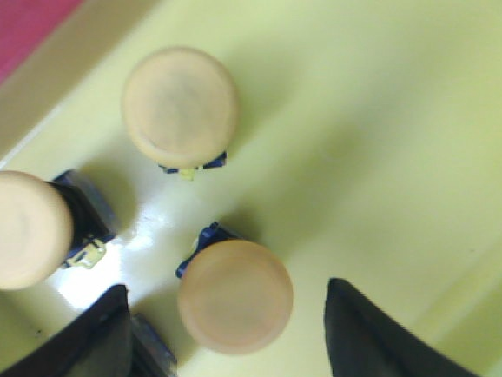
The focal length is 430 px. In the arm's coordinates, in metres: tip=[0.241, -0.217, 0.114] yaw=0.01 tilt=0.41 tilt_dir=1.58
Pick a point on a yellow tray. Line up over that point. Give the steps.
Yellow tray: pixel (365, 171)
Going straight down, the gripper lands at: (237, 296)
Error right in the picture ≈ 0.066 m
Error up in the picture ≈ 0.048 m
Picture right, in the arm's axes = (cos(yaw), sin(yaw)) = (cos(0.01), sin(0.01)) = (1.000, 0.010)
Picture up, in the arm's axes = (-sin(yaw), cos(yaw)) = (-0.010, 1.000)
Move = error right × picture right + error up × picture up = 0.066 × (1.000, 0.010) + 0.048 × (-0.010, 1.000) = (0.066, 0.049) m
Target = tip + move = (0.241, -0.217) + (0.066, 0.049) = (0.307, -0.168) m
Length of the move = √(0.066² + 0.049²) = 0.082 m
Lined up already (within 0.02 m)? 0.082 ≥ 0.02, so no
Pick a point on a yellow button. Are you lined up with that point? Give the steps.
Yellow button: pixel (12, 221)
Going straight down, the gripper lands at: (237, 296)
Error right in the picture ≈ -0.071 m
Error up in the picture ≈ 0.028 m
Picture right, in the arm's axes = (cos(yaw), sin(yaw)) = (cos(0.01), sin(0.01)) = (1.000, 0.010)
Picture up, in the arm's axes = (-sin(yaw), cos(yaw)) = (-0.010, 1.000)
Move = error right × picture right + error up × picture up = -0.071 × (1.000, 0.010) + 0.028 × (-0.010, 1.000) = (-0.071, 0.027) m
Target = tip + move = (0.241, -0.217) + (-0.071, 0.027) = (0.170, -0.190) m
Length of the move = √((-0.071)² + 0.027²) = 0.076 m
Lined up (within 0.02 m)? 0.076 ≥ 0.02, so no
